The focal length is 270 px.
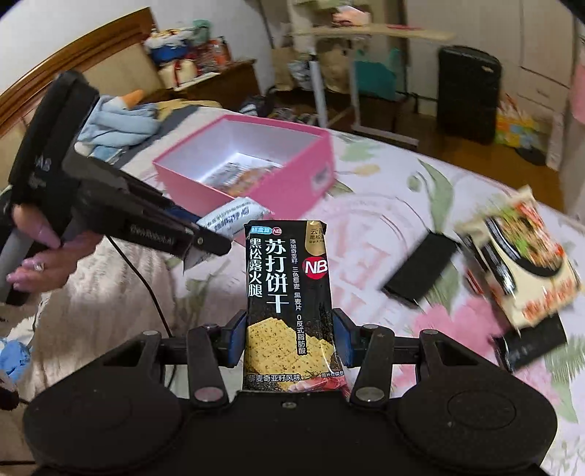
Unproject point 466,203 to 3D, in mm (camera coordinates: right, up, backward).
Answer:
(299, 85, -383)

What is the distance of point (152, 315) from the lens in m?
0.306

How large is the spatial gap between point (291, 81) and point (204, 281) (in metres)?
1.731

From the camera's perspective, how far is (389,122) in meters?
1.338

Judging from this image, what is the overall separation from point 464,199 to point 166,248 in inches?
17.71

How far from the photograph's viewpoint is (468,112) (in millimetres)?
1098

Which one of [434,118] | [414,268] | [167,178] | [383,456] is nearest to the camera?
[383,456]

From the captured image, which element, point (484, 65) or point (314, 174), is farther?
point (484, 65)

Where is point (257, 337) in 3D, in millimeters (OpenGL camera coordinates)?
(-15, -41, -128)

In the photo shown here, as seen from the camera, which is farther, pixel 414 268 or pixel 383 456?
pixel 414 268

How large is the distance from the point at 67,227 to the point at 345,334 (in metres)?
0.185

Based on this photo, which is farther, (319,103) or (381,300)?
(319,103)

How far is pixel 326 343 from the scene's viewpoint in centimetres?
12.7

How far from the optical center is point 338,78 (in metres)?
1.349

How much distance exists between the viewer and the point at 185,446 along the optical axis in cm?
4.0

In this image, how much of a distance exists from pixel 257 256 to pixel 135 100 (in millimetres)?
1159

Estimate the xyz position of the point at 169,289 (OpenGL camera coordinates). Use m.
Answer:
(-0.176, -0.053, -0.376)

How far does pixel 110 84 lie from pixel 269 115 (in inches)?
32.89

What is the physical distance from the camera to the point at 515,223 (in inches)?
9.91

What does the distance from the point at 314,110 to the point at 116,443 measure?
1925mm

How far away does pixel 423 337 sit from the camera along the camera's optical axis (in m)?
0.083

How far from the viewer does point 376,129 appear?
1.341 m

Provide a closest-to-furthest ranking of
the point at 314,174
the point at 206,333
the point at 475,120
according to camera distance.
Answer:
the point at 206,333 < the point at 314,174 < the point at 475,120
